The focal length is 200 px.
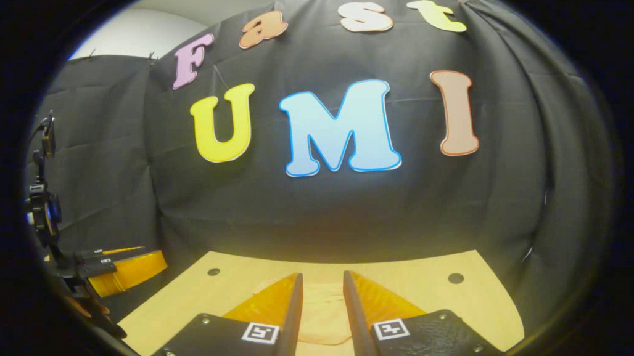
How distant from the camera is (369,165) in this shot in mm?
564

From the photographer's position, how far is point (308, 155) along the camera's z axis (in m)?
0.618

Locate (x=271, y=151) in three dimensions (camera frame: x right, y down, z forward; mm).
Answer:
(-154, -104, 654)

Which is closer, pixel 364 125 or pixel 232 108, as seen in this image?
pixel 364 125

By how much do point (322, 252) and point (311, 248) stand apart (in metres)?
0.044

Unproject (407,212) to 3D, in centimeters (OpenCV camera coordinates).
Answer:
(28.1, 11.8, 56.1)

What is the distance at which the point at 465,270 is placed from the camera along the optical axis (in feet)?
1.414

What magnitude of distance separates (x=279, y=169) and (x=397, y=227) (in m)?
0.442

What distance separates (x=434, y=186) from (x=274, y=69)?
73.3 centimetres

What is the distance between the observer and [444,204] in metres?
0.527

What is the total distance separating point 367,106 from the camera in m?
0.554

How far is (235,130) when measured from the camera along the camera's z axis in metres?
0.669

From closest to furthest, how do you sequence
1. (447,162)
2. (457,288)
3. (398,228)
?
(457,288) → (447,162) → (398,228)

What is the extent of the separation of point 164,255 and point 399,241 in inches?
44.19

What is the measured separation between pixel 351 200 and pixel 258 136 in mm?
404

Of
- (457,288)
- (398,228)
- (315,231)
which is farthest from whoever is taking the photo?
(315,231)

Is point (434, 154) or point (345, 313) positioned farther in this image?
point (434, 154)

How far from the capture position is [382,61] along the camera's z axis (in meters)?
0.534

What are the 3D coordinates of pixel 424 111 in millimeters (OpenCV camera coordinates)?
(325, -236, 512)

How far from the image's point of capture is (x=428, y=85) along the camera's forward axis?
0.498 metres

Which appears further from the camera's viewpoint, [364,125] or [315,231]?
[315,231]

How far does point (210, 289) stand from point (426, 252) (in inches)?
29.63

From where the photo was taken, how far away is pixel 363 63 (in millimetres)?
552
